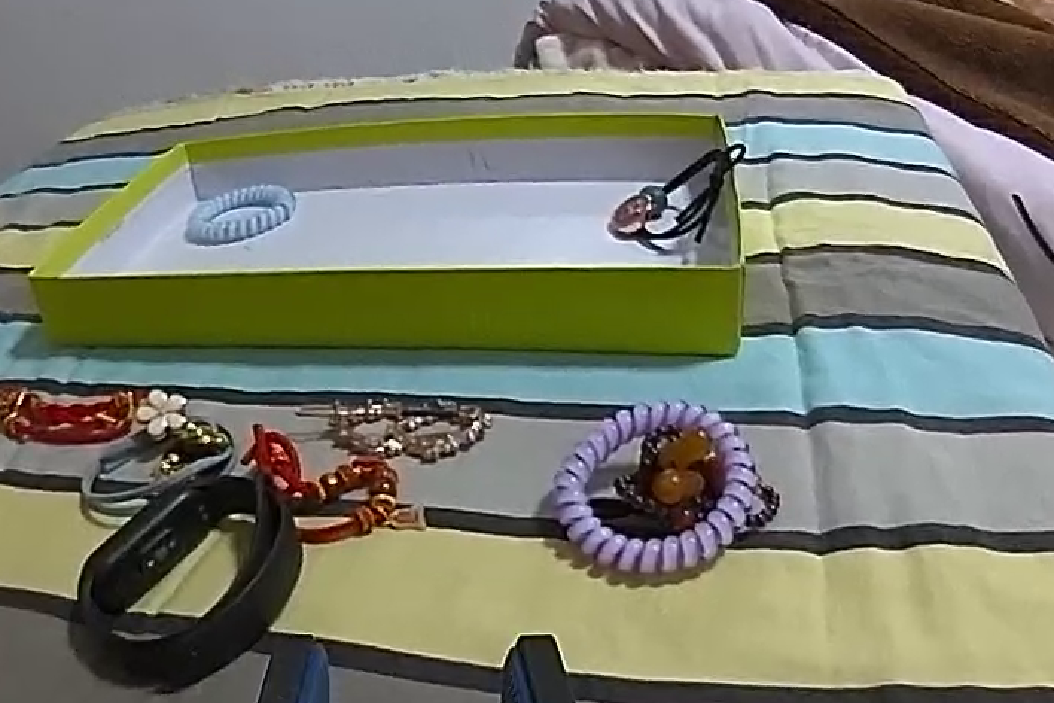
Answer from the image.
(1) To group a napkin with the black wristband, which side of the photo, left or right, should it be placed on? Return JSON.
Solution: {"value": "left"}
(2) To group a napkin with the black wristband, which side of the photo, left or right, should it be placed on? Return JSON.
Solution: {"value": "left"}
